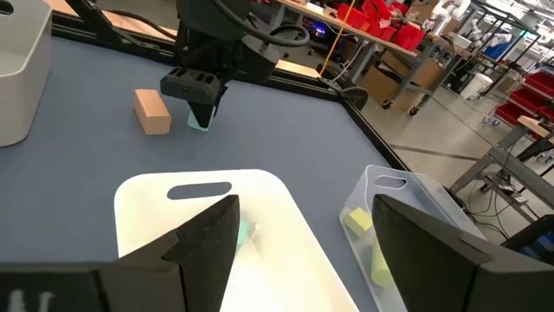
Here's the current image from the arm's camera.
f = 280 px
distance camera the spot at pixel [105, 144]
approx. 0.314 m
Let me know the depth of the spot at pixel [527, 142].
approx. 2.162 m
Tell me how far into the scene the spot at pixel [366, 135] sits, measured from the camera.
approx. 0.602 m
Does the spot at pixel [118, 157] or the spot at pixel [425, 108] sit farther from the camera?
the spot at pixel [425, 108]
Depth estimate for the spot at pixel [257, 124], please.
approx. 0.469 m
